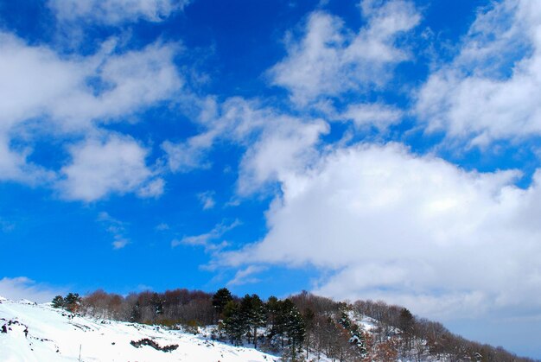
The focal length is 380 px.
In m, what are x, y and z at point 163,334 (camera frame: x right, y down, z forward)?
(-17.45, 25.15, 62.53)

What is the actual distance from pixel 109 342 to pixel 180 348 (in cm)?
1250

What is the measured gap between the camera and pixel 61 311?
55469 millimetres

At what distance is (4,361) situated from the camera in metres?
22.2

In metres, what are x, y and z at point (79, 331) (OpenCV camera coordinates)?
(-20.66, 16.23, 41.28)

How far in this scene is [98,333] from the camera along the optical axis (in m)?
43.8

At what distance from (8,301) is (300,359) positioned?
157 ft

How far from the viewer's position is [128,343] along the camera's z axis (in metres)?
45.3

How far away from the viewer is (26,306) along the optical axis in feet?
163

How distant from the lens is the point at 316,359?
261 feet

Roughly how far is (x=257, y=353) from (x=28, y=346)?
142 ft

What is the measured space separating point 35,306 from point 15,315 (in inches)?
673

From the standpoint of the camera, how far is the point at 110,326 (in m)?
53.7

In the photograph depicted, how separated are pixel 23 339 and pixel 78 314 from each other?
2931 centimetres

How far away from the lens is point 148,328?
221ft

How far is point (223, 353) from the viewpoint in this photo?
57.0m

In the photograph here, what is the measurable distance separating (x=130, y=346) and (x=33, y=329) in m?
11.8

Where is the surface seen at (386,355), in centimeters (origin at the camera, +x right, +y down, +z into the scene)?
(2030, 3049, 6681)
